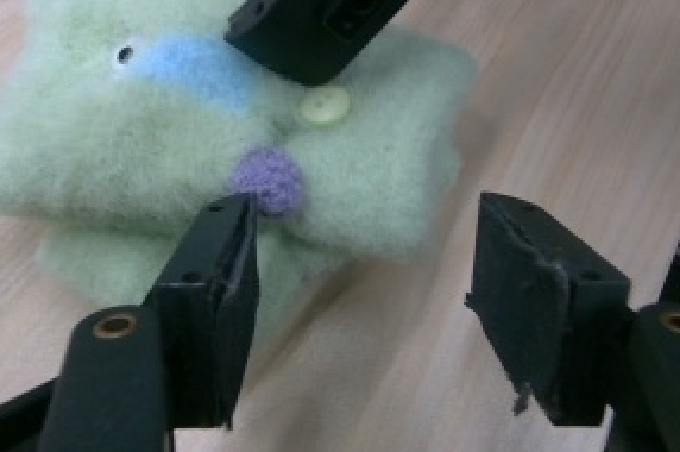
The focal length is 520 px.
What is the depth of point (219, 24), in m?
0.101
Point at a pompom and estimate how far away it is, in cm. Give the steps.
Position in the image: (267, 179)
Edges: (241, 160), (302, 201)
Apparent size = sqrt((302 - 241)^2 + (201 - 160)^2) = 73 px
True size: about 1.3 cm
Depth = focal length * true size / apparent size = 520 * 1.3 / 73 = 9.3 cm
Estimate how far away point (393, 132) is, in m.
0.100
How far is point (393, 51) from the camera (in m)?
0.109
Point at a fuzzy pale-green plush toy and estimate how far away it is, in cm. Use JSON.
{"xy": [117, 134], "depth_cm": 9.3}
